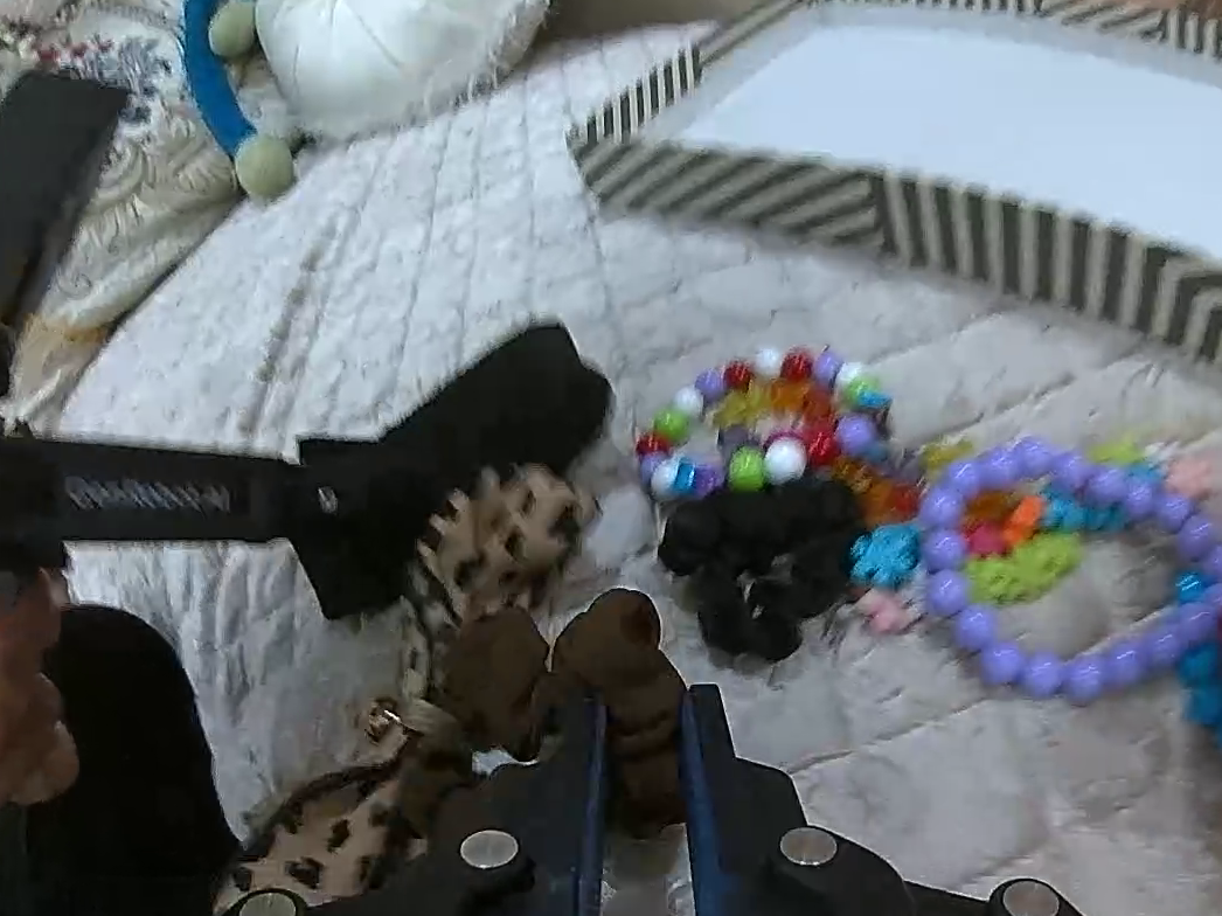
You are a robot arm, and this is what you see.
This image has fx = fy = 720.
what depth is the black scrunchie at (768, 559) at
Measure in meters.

about 0.144 meters

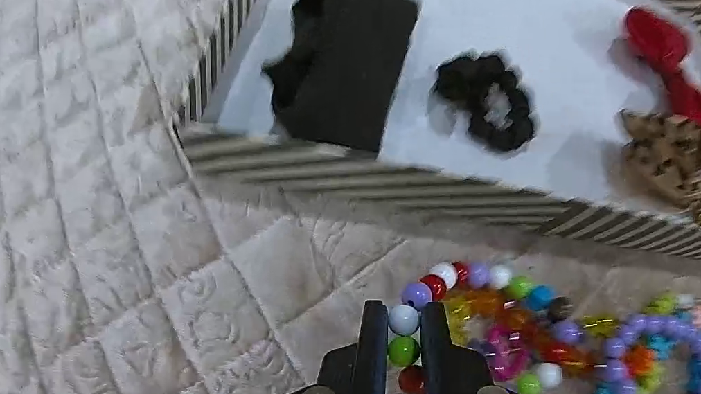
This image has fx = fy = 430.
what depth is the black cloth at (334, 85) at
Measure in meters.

about 0.137 meters

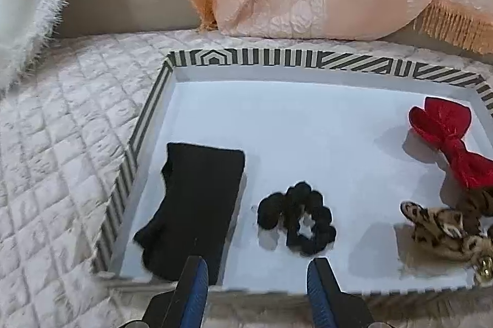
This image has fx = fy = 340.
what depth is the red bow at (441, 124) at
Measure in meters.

about 0.251 meters

